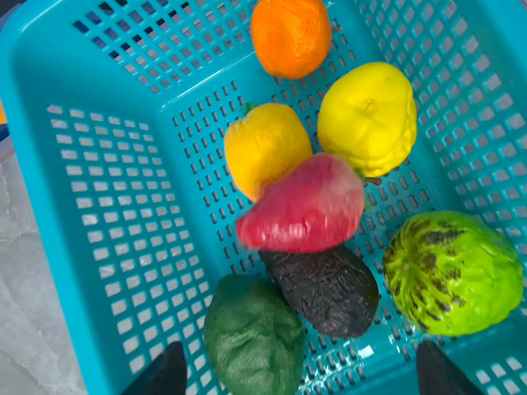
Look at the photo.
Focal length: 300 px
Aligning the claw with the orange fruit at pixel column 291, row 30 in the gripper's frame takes 0.00 m to the left and 0.08 m up.
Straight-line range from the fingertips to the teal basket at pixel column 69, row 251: 0.15 m.
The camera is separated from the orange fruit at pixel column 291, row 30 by 0.20 m.
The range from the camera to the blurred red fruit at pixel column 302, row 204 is 0.14 m.
